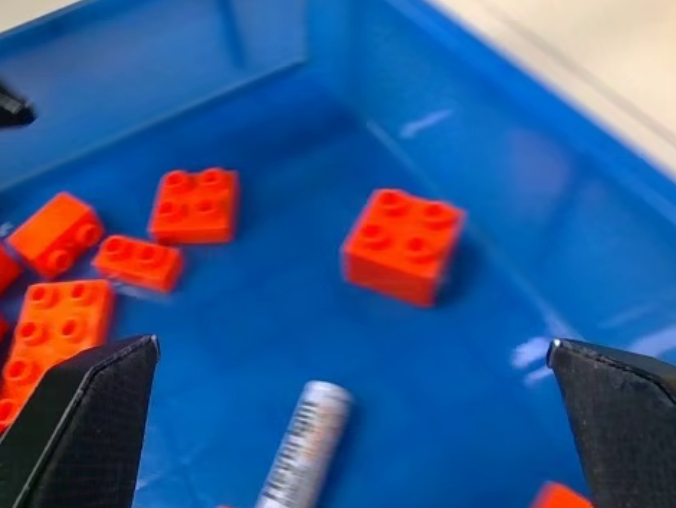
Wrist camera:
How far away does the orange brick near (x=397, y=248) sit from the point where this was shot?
19.3 centimetres
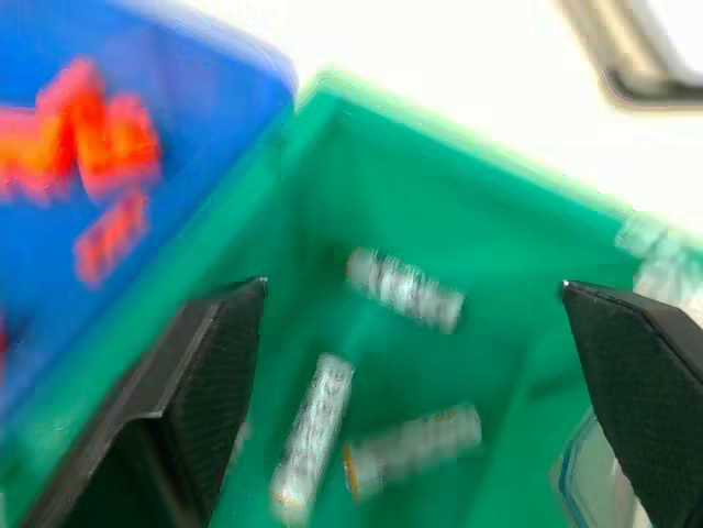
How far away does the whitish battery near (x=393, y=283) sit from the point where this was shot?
18.8 centimetres
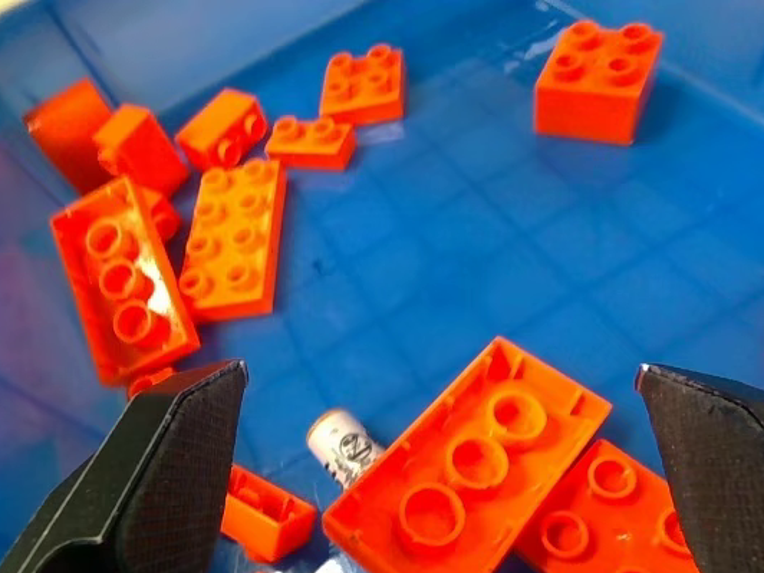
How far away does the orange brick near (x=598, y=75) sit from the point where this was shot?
17.9 centimetres
